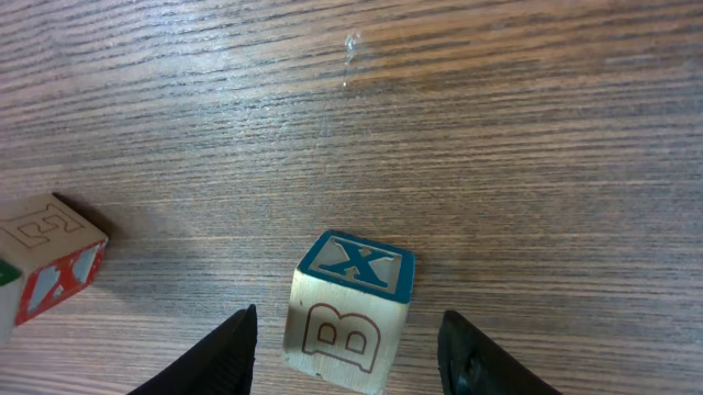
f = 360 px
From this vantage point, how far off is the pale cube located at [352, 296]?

0.086 metres

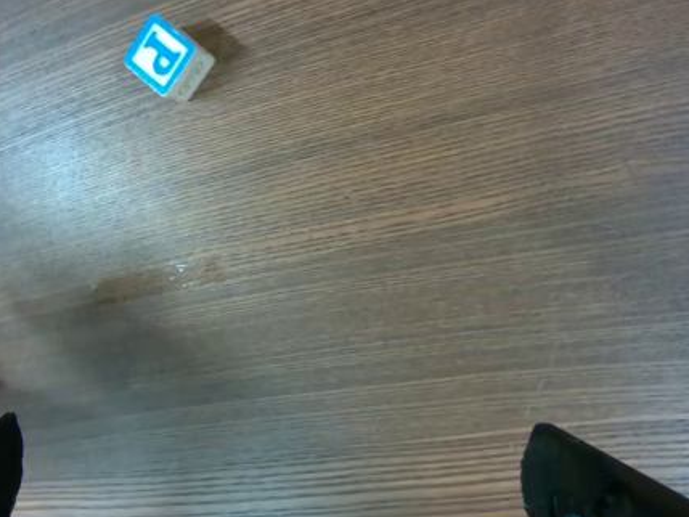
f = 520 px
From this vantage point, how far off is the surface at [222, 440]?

0.320 metres

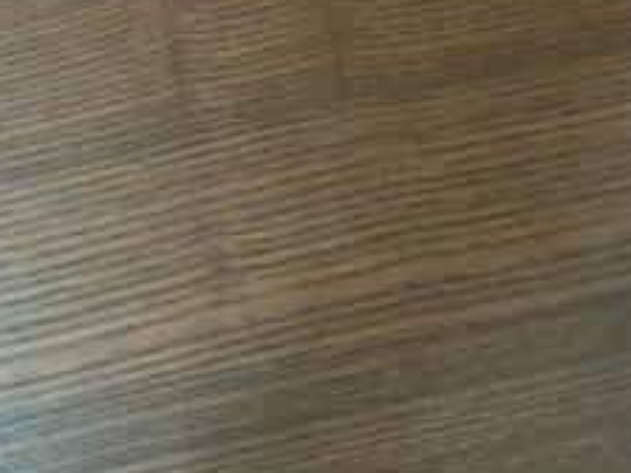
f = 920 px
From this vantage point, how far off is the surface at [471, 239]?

0.208 metres

